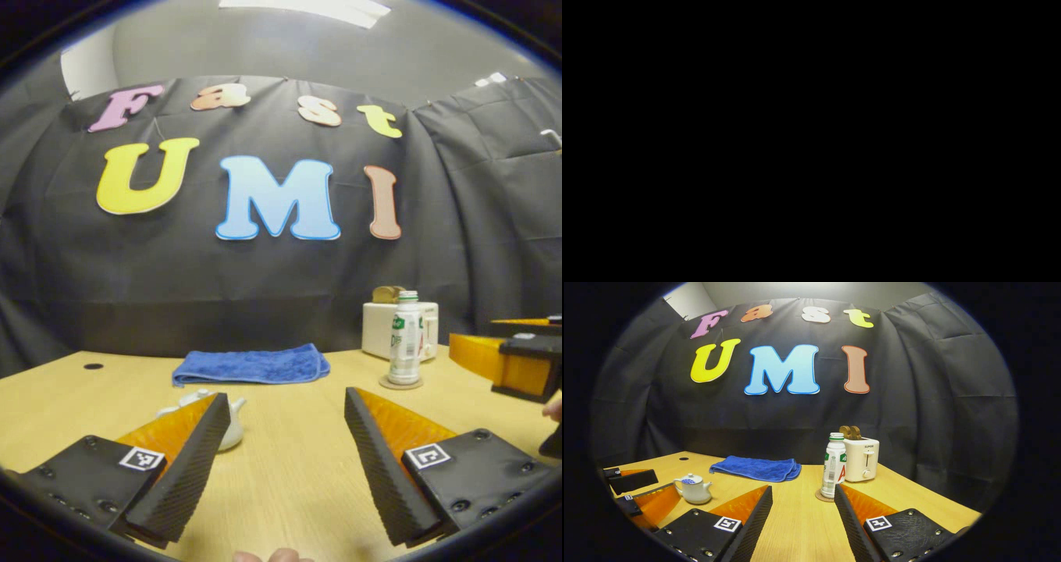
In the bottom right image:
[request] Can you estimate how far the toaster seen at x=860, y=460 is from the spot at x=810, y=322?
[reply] 836 mm
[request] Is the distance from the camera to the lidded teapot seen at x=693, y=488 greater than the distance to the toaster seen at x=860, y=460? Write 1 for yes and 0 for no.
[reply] 0
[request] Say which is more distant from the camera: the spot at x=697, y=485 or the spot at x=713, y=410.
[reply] The spot at x=713, y=410
